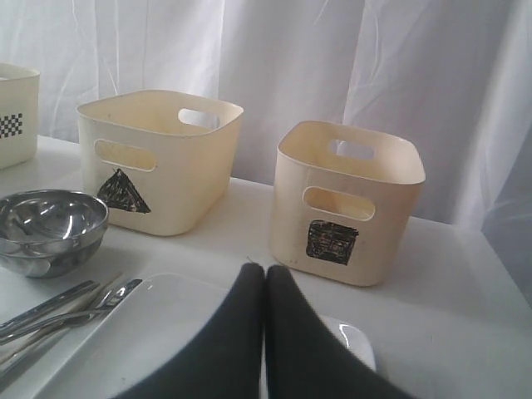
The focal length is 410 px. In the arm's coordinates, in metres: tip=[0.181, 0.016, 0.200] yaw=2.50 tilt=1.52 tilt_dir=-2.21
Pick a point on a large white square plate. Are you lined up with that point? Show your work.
Large white square plate: at (150, 324)
Going straight down, the gripper lands: below the image
Gap right in the image ~ -0.084 m
Gap up in the image ~ 0.207 m
Image right, in the arm's axes = (cos(yaw), sin(yaw)) = (cos(2.50), sin(2.50)) = (-0.801, 0.598)
Image up, in the arm's axes = (-sin(yaw), cos(yaw)) = (-0.598, -0.801)
Move = gap right * image right + gap up * image up = -0.084 * (-0.801, 0.598) + 0.207 * (-0.598, -0.801) = (-0.057, -0.216) m
New position = tip + move = (0.181, 0.016) + (-0.057, -0.216) = (0.124, -0.200) m
Distance to move = sqrt((-0.057)**2 + (-0.216)**2) = 0.223 m
Lined up (within 0.02 m)? 0.223 >= 0.02, so no
